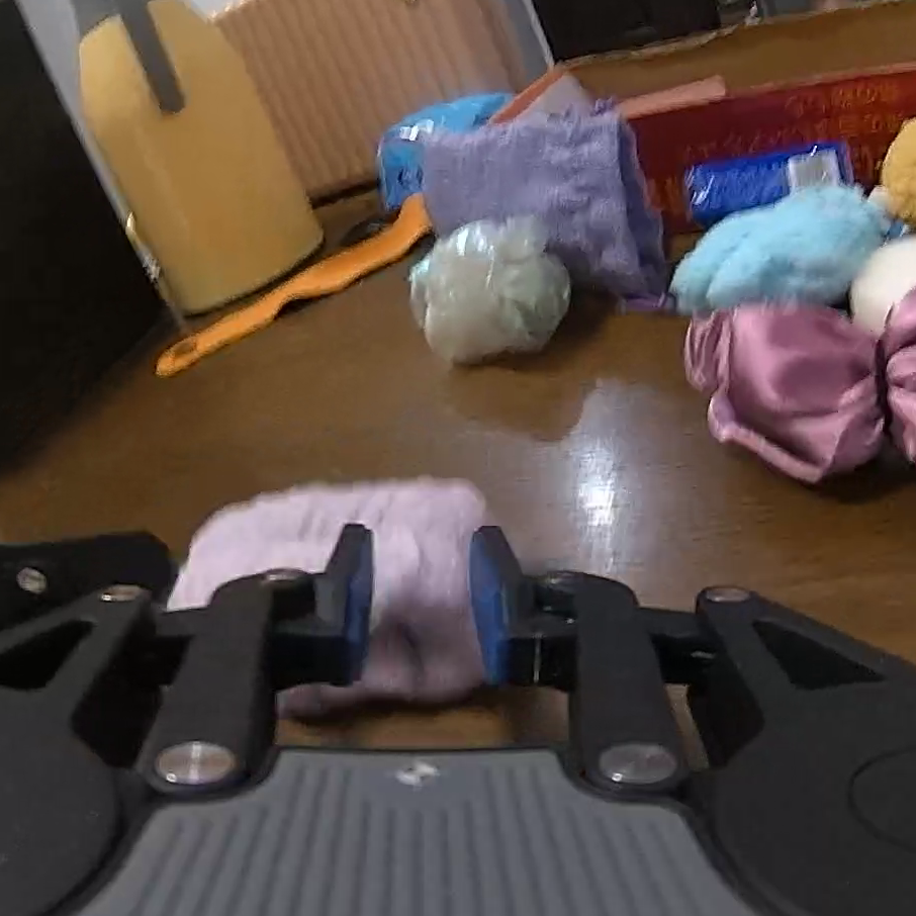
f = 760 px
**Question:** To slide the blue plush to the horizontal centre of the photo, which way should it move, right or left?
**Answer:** left

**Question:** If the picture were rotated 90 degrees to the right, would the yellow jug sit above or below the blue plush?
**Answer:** above

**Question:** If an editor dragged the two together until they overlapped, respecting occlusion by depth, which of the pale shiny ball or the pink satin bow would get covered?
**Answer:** the pale shiny ball

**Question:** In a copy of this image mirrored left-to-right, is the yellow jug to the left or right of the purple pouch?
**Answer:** right

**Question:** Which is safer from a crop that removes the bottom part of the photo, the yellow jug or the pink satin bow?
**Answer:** the yellow jug

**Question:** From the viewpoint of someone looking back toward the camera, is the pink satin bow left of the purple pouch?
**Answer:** yes

